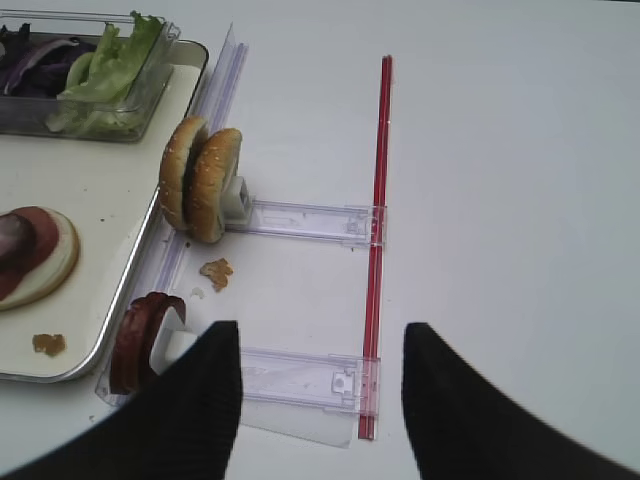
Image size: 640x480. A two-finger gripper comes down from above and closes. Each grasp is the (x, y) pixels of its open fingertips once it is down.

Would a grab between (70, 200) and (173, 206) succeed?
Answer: No

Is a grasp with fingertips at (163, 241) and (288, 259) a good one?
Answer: No

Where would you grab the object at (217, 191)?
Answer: [[159, 160], [250, 182]]

